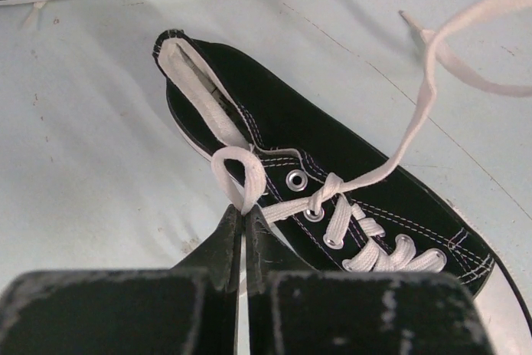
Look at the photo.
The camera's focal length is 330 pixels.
The camera's distance to the shoe near <359, 226> comes out to 15.5 centimeters.
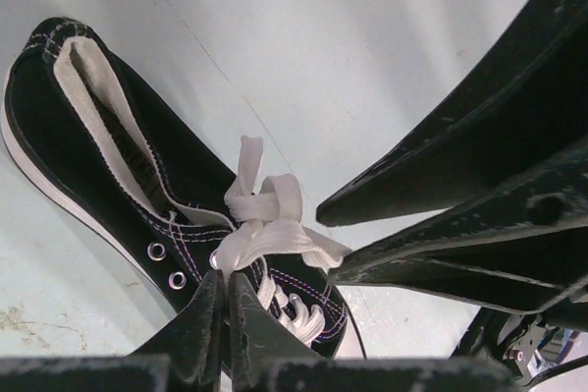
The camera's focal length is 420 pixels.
The camera's distance to the shoe near <104, 149> comes out to 14.9 centimeters.
